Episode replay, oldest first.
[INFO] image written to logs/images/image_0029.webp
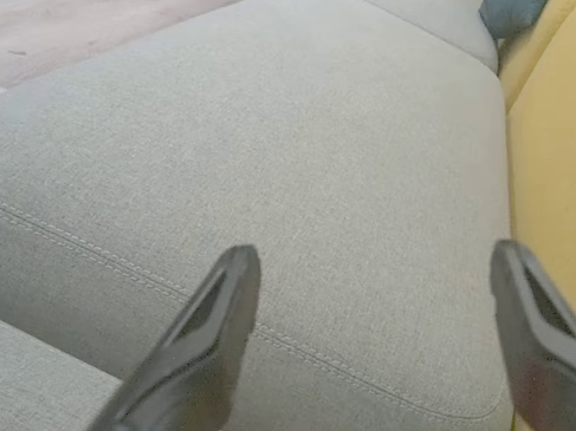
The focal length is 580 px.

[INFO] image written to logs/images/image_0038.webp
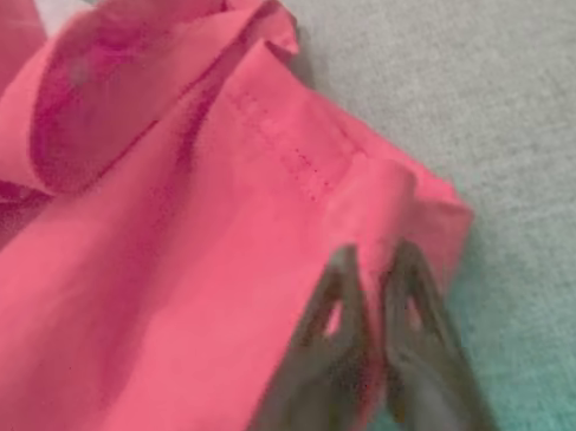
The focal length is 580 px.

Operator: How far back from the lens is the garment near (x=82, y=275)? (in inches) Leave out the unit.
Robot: 5.3
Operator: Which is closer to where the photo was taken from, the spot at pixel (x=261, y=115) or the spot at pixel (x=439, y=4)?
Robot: spot at pixel (x=261, y=115)
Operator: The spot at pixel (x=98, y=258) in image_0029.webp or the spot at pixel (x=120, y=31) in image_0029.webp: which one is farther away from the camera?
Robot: spot at pixel (x=120, y=31) in image_0029.webp
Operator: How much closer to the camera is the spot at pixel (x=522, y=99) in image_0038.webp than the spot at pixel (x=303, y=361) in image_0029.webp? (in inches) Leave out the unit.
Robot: 11.7
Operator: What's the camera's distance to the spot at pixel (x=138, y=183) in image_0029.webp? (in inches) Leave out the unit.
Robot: 19.7
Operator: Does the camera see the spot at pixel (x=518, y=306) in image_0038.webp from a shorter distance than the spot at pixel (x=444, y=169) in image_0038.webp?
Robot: Yep
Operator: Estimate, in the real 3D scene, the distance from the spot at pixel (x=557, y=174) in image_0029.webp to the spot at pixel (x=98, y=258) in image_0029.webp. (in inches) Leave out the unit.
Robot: 22.7
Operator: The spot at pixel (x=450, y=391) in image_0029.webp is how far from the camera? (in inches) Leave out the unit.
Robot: 17.9
